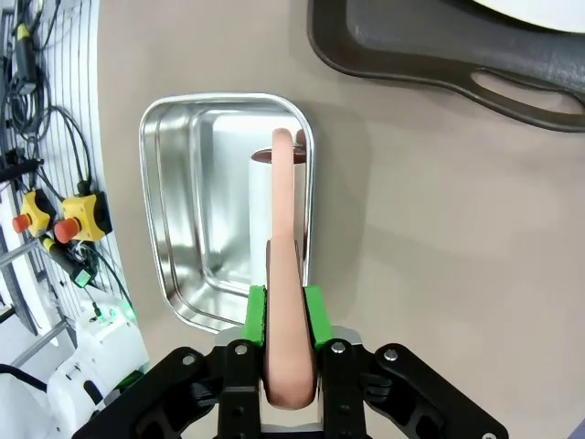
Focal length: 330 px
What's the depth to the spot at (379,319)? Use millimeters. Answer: 268 mm.
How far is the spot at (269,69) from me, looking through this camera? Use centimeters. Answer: 22.2 cm.
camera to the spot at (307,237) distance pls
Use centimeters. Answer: 20.3 cm.
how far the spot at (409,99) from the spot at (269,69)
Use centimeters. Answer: 10.1 cm.
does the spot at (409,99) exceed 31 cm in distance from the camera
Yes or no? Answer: No.
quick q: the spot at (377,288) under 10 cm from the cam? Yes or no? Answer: No.
